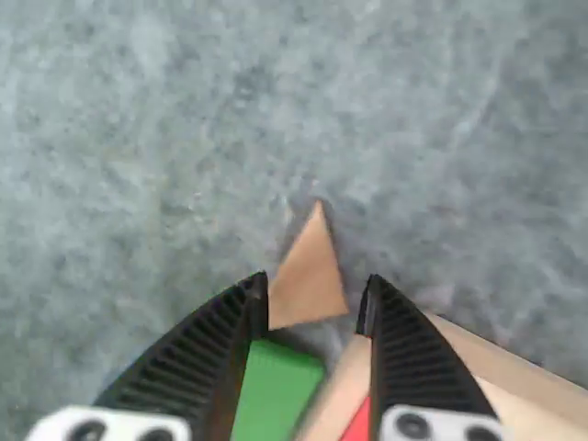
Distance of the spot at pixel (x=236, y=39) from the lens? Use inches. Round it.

5 inches

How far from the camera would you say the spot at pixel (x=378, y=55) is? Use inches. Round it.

5 inches

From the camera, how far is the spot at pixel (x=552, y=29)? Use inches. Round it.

5 inches

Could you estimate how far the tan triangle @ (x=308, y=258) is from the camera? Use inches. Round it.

5 inches

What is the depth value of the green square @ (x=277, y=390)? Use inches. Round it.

5 inches

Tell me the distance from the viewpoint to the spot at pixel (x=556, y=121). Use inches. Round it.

5 inches

